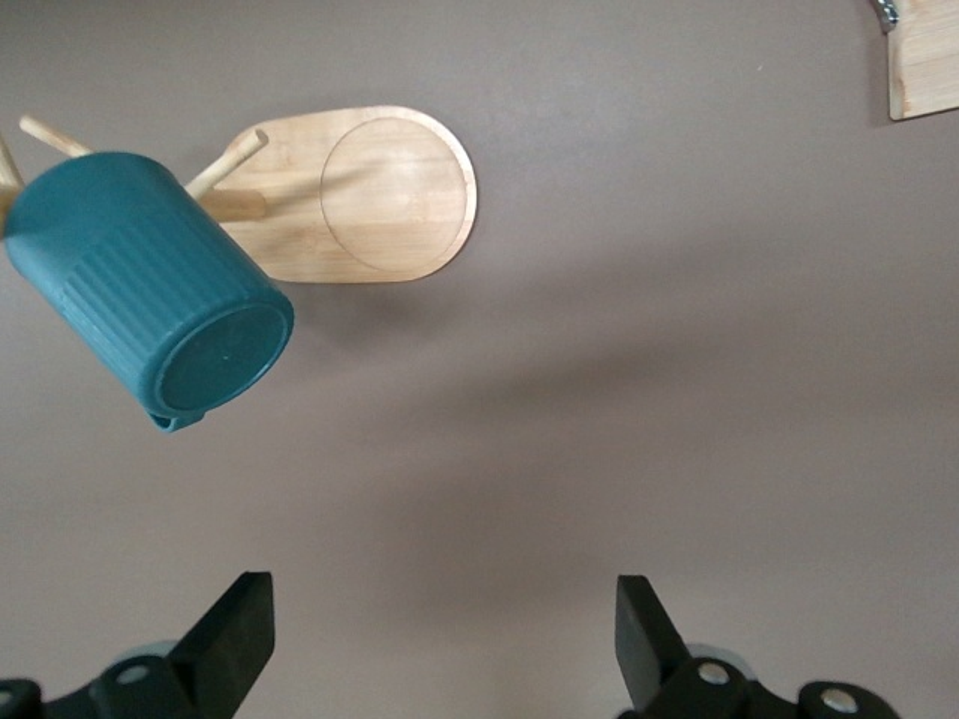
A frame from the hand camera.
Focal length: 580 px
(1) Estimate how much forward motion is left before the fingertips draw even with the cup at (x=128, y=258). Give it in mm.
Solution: 89
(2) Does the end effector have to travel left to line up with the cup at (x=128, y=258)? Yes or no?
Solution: yes
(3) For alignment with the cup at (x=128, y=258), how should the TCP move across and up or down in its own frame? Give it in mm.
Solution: left 141, up 100
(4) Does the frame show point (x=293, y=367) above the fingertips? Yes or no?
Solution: yes
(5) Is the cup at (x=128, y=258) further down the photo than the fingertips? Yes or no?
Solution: no
